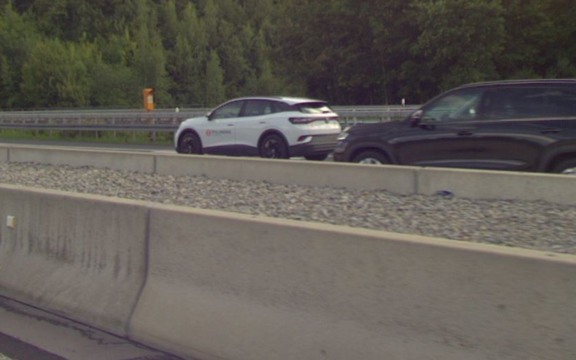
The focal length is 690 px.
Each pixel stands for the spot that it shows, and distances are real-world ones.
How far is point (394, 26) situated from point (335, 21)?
5.49 metres

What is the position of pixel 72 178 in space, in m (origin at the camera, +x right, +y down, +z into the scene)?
(-2.53, -0.01, 7.94)

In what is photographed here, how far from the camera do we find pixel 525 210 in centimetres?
511

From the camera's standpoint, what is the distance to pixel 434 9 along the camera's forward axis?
145 feet

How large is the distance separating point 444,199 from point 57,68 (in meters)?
74.2

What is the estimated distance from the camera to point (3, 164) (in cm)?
1025

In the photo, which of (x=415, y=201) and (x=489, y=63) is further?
(x=489, y=63)

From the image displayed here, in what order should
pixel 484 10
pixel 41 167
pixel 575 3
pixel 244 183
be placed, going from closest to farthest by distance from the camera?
pixel 244 183 < pixel 41 167 < pixel 484 10 < pixel 575 3

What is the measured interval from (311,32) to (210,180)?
41.8 m

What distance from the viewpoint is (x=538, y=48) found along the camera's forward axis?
50.9 meters

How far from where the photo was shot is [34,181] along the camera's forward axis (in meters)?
7.88

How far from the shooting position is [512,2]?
149 feet

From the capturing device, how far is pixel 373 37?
169 feet

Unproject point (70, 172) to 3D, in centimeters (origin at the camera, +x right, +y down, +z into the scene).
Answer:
(-276, -9, 860)

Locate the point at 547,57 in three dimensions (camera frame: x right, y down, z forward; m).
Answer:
(17.70, -8.29, 48.59)

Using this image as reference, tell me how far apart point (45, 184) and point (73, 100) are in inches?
2630

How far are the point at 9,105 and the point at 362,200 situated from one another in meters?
76.5

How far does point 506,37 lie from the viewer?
4475 cm

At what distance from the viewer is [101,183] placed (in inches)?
295

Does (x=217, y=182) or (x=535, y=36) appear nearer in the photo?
(x=217, y=182)

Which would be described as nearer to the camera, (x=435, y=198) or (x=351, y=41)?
(x=435, y=198)

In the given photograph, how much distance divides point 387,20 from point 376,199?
159 ft

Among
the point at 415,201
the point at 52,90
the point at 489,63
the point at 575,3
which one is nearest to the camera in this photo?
the point at 415,201
